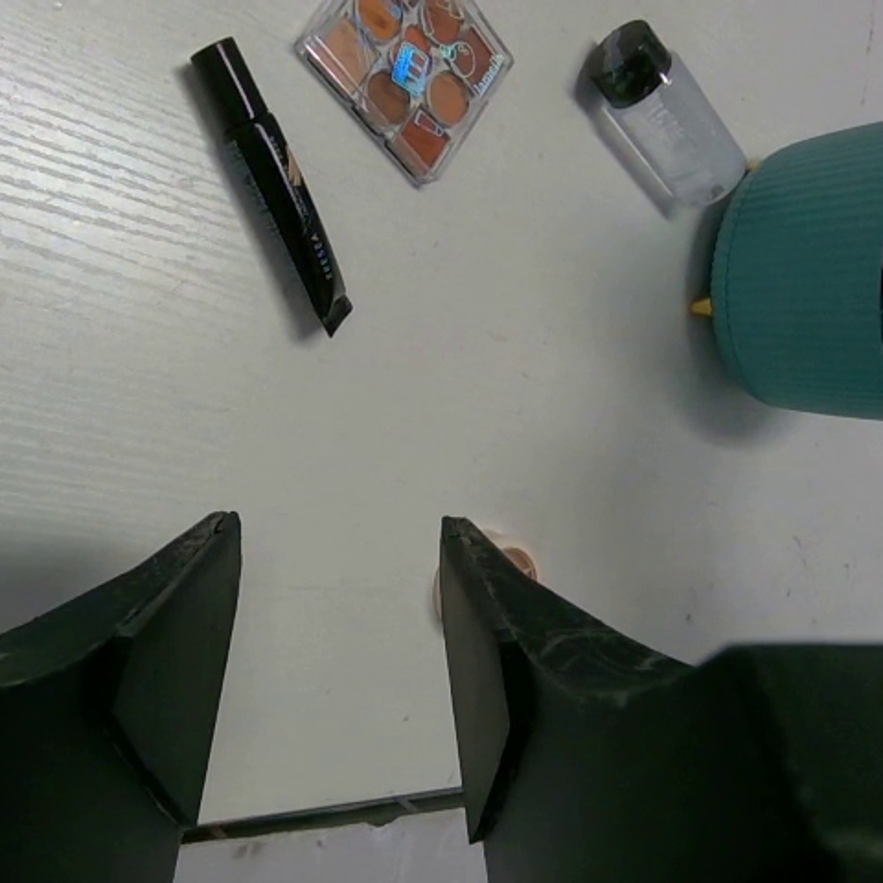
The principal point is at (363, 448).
Give the vector from the gripper fingertips to the black tube in centimeters, in the camera frame with x right, y down, z forward.
(-2.9, -11.5, 8.0)
Give the vector from the gripper fingertips to the palette in centimeters, in the camera frame with x right, y down, z forward.
(2.5, -16.1, 12.0)
